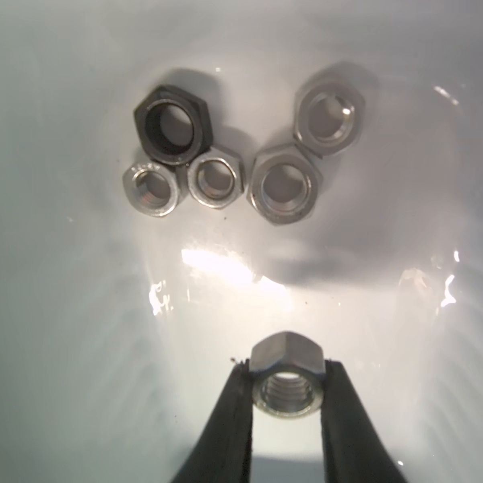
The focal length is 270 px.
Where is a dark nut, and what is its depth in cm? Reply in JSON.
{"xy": [159, 148], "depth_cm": 8.5}
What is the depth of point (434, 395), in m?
0.142
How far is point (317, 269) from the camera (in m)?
0.112
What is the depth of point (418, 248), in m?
0.109
